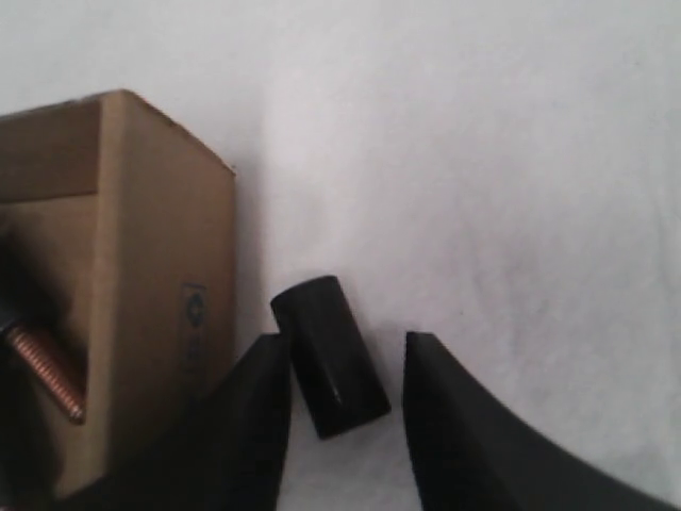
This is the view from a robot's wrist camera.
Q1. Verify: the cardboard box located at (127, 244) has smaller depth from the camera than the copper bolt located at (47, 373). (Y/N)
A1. Y.

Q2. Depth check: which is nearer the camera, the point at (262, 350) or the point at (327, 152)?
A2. The point at (262, 350) is closest.

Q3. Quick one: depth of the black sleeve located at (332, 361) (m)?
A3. The black sleeve located at (332, 361) sits about 0.117 m away.

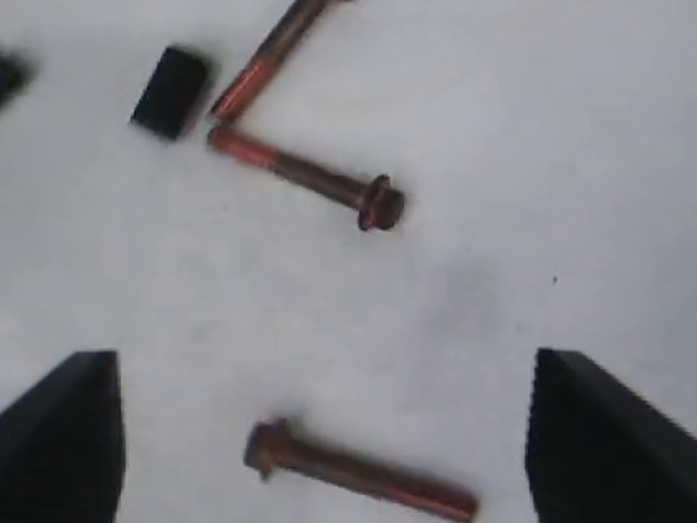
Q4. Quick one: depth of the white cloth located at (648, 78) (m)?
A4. The white cloth located at (648, 78) sits about 0.265 m away.

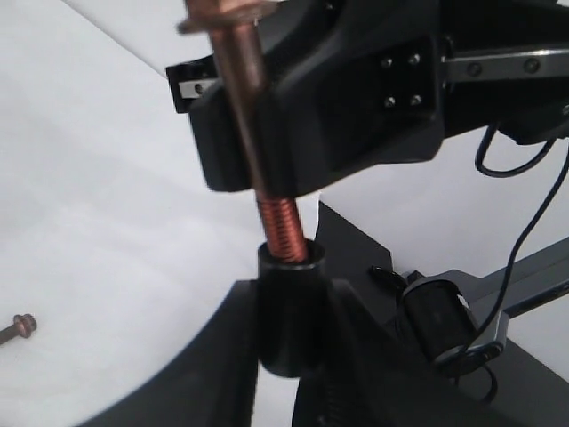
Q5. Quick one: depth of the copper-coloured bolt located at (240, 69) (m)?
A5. The copper-coloured bolt located at (240, 69) sits about 0.087 m away.

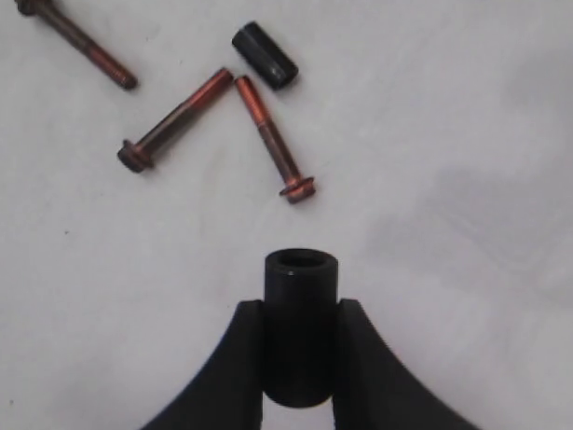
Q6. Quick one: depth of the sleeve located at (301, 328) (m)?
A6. The sleeve located at (301, 328) sits about 0.106 m away.

